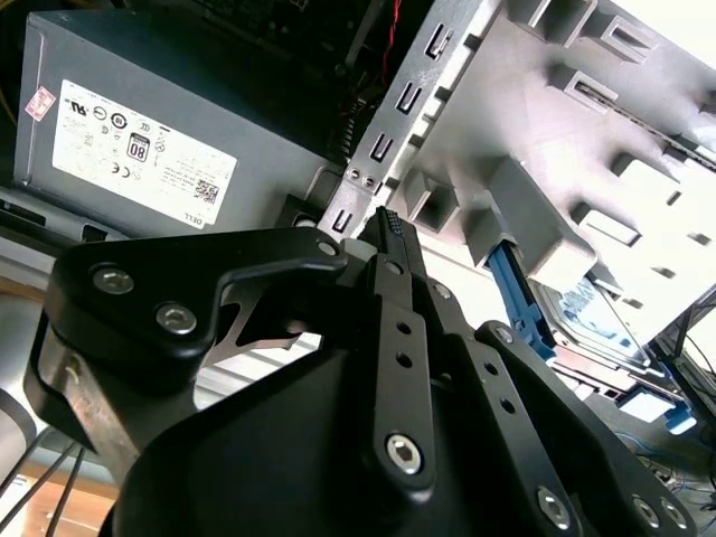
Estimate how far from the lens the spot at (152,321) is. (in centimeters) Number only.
7.1
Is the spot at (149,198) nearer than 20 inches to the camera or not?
Yes
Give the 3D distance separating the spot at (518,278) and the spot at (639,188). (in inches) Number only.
5.2
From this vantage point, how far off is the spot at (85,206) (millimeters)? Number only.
212
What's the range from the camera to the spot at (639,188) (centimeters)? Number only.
34.2
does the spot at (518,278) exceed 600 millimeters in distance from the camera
No
